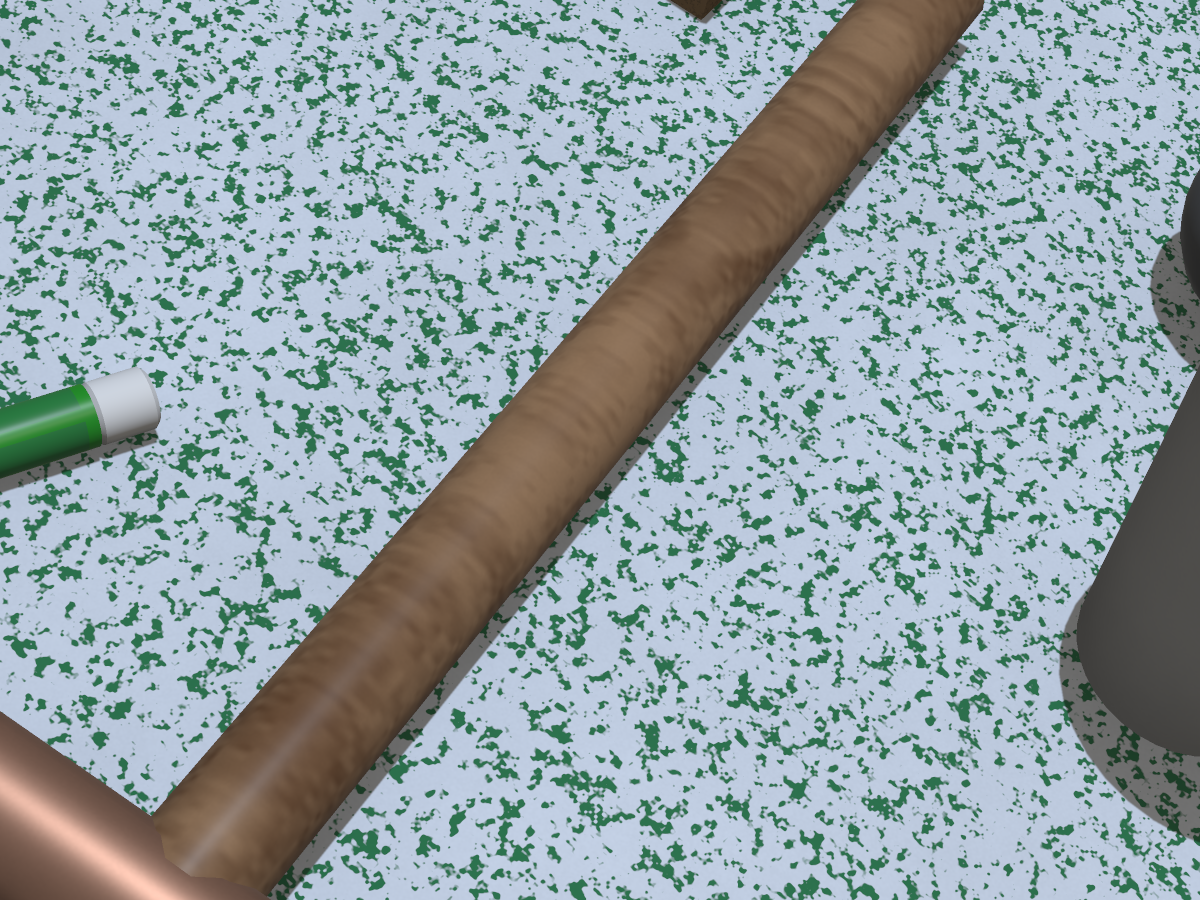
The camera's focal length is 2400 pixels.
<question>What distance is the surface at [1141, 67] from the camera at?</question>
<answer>Around 59.6 cm.</answer>
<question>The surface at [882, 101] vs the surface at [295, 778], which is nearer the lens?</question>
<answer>The surface at [295, 778].</answer>
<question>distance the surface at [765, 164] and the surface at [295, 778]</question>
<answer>Around 17.9 cm.</answer>
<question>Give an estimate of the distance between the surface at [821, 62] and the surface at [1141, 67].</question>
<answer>Around 10.0 cm.</answer>
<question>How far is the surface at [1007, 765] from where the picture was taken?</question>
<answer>Around 47.6 cm.</answer>
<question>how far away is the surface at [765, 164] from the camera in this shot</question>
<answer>Around 51.9 cm.</answer>
